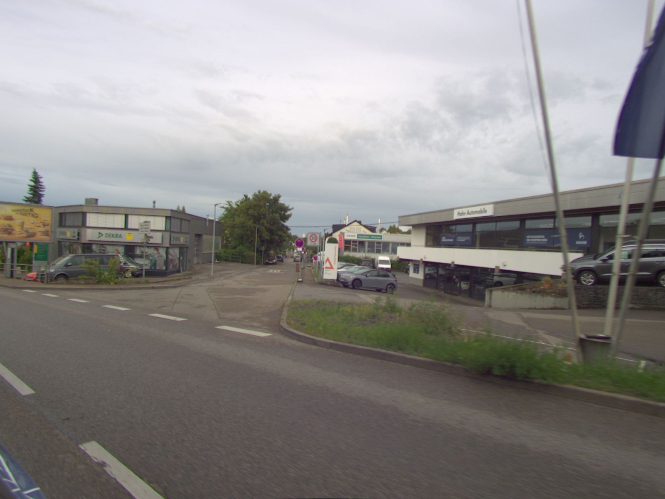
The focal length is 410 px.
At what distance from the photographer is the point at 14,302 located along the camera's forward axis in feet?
43.0

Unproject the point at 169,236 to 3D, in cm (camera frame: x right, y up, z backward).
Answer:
(-1552, 116, -3924)

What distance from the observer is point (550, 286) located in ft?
66.6

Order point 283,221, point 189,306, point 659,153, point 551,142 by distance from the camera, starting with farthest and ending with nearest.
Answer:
point 283,221, point 189,306, point 551,142, point 659,153

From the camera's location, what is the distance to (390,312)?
11682 mm

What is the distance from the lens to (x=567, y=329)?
41.5ft

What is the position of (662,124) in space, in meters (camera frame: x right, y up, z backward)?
(4.37, 1.60, -5.55)

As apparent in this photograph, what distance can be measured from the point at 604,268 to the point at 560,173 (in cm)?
1292

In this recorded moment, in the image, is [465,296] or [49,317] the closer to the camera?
[49,317]

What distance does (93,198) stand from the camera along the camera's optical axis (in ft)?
147

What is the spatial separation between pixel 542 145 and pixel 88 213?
41.7 m

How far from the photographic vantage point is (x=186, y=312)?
1057cm

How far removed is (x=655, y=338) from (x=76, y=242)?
43.6m

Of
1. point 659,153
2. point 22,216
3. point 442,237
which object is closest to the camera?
point 659,153

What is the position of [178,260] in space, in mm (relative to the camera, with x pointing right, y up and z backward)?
(-16042, -1062, -43084)

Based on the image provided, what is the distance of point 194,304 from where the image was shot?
12754 mm

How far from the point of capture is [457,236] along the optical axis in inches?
1463

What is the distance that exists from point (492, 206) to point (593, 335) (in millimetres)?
18491

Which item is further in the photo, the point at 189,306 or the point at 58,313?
the point at 189,306

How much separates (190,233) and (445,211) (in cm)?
2790

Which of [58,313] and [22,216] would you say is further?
[22,216]

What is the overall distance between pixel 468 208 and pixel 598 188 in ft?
38.1

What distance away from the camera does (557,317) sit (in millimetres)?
14883
